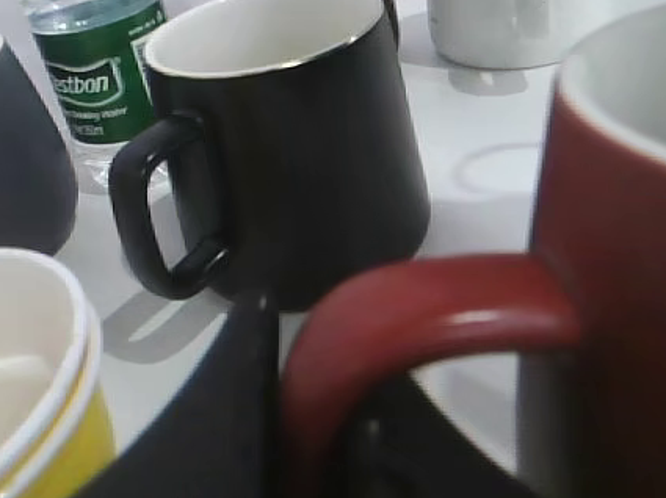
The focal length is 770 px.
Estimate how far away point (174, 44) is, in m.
0.26
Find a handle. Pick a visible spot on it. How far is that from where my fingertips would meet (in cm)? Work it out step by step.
Where the fingertips would meet: pixel (293, 344), depth ≈ 12.0 cm
Handle: pixel (401, 317), depth ≈ 7.8 cm
Ahead = object depth - fingertip depth = 7.8 - 12.0 = -4.2 cm
Right of the fingertips ≈ 1.0 cm
Down from the fingertips ≈ -1.4 cm
Straight-line distance = √(ahead² + right² + down²) = √((-4.2)² + 1.0² + (-1.4)²) = 4.5 cm
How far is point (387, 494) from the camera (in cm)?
6.8
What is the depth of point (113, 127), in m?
0.32
